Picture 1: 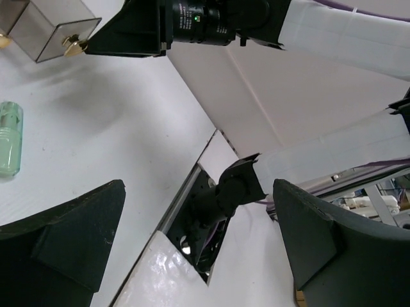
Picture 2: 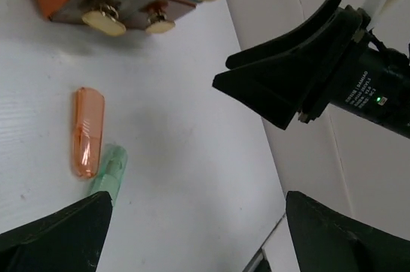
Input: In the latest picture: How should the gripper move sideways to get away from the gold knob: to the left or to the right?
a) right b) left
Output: a
